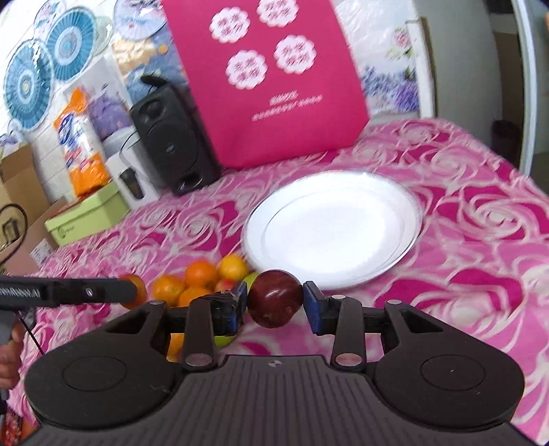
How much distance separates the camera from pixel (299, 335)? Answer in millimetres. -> It's 197 millimetres away.
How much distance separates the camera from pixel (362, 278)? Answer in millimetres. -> It's 207 millimetres away.
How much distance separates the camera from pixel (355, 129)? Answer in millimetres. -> It's 418 millimetres away.
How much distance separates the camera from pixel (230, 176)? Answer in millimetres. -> It's 501 millimetres away.
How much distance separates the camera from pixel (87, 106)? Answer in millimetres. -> It's 474 millimetres away.
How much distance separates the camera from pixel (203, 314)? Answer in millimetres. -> It's 81 millimetres away.
